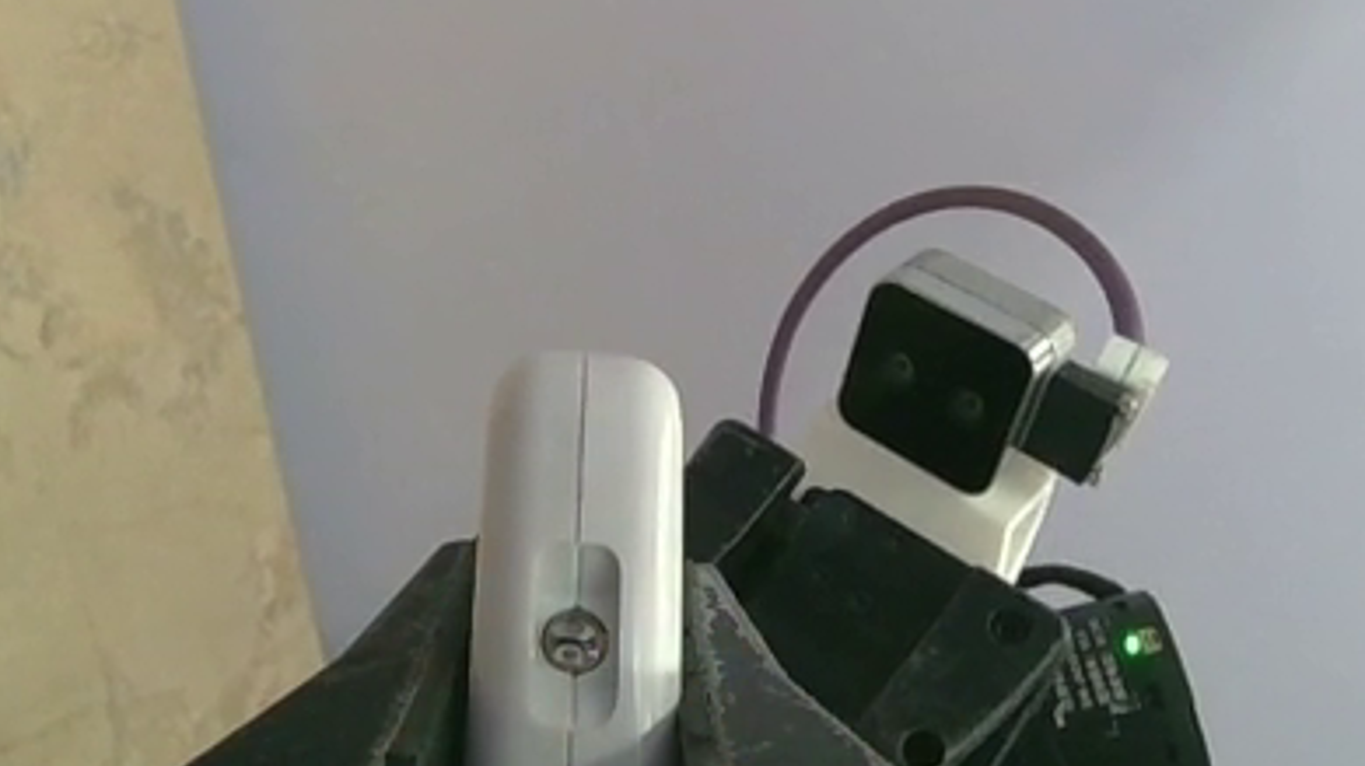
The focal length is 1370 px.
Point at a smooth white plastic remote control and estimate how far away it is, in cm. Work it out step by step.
Position in the image: (579, 568)
Opposite edges: (469, 679), (679, 683)
Apparent size = sqrt((679 - 469)**2 + (683 - 679)**2) = 210 px
True size ~ 1.6 cm
Distance from the camera = focal length * true size / apparent size = 1370 * 1.6 / 210 = 10.4 cm
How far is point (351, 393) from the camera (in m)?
0.81
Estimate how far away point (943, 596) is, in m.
0.27
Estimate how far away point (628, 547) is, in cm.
10.9
